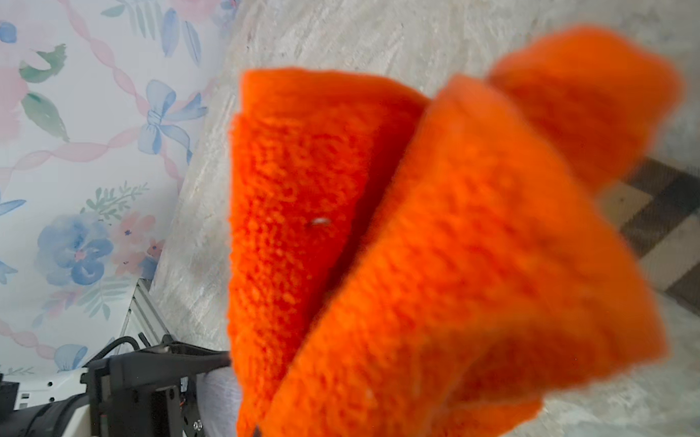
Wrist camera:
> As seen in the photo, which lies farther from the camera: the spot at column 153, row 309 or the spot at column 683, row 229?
spot at column 153, row 309
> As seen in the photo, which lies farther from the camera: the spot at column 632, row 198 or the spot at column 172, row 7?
spot at column 172, row 7
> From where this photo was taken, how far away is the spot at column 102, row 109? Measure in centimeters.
59.6
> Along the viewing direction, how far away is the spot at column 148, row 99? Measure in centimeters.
65.5
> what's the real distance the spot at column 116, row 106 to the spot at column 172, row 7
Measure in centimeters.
22.1
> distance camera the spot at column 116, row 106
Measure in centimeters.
61.2
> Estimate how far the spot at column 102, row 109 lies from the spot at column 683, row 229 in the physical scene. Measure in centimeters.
78.4
